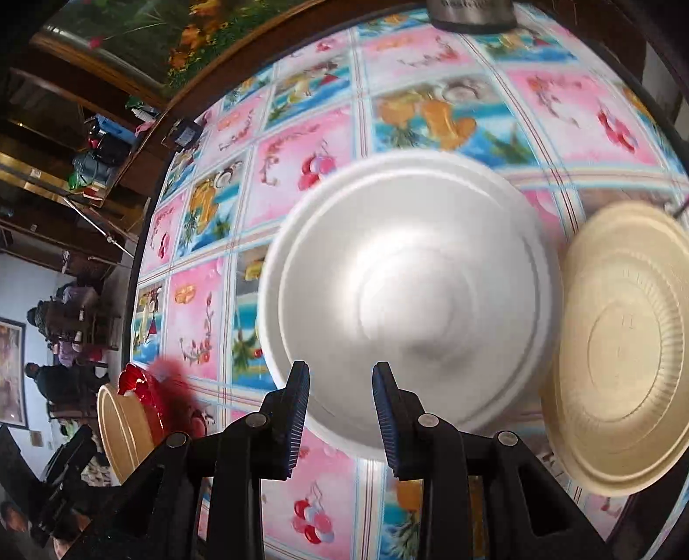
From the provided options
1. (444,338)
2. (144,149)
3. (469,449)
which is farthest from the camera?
(144,149)

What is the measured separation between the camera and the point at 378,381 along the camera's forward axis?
3.84 inches

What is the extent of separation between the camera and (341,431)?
0.373 feet

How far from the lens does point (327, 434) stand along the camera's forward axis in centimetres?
11.3

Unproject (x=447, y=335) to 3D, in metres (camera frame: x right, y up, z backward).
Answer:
(0.059, -0.031, -0.142)

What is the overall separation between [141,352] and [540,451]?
50.0 cm

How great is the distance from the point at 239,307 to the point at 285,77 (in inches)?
14.50

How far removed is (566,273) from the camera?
12.4 cm

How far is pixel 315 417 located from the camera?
0.393ft

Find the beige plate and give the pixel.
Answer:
(622, 347)

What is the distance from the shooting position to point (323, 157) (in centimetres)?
23.7

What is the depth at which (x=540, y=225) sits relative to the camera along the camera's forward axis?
104 millimetres

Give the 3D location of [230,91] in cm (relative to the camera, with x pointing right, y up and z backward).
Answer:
(-23.6, 40.4, -42.5)

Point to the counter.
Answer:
(561,111)

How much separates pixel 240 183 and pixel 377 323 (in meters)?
0.242

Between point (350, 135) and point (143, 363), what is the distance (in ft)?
1.400

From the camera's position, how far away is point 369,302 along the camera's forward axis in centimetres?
16.8

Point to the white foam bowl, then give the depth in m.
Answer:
(408,303), 0.157 m

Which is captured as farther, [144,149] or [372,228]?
[144,149]

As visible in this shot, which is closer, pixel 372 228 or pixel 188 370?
pixel 372 228
